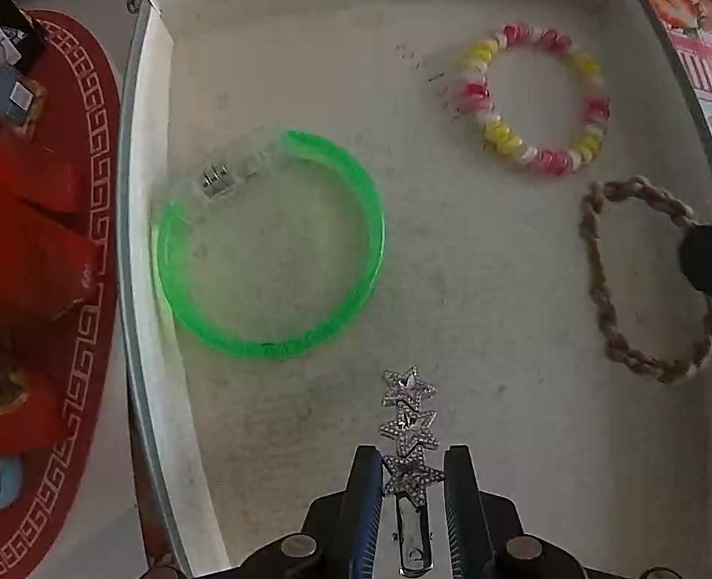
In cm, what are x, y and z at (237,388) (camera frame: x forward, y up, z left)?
(14.7, -3.2, 4.1)

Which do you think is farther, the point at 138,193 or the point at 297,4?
the point at 297,4

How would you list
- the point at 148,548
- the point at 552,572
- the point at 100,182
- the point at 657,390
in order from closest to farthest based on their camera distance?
the point at 552,572 → the point at 148,548 → the point at 657,390 → the point at 100,182

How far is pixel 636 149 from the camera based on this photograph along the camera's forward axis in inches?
6.26

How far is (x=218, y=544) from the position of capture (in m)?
0.135

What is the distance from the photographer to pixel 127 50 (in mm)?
404

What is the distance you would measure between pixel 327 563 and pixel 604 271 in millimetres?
140

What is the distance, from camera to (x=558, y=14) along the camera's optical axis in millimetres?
169

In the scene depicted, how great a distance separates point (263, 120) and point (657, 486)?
0.696 ft

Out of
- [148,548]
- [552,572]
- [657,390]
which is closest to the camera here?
[552,572]

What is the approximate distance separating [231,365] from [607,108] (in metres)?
0.178

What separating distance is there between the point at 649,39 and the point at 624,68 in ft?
0.067

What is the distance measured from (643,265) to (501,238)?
62 millimetres

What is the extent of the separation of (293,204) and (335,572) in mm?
118

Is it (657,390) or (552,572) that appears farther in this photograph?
(657,390)

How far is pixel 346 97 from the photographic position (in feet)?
0.533

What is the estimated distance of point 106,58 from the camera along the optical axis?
40.0 cm

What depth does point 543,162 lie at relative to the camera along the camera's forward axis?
154mm

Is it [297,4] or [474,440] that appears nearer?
[474,440]

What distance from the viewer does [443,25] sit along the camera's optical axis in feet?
0.549

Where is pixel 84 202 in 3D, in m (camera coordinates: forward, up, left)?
(0.371, 0.088, 0.258)

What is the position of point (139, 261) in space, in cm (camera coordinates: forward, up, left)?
(13.1, 1.0, 6.8)

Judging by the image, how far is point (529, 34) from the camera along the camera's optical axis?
0.541 feet
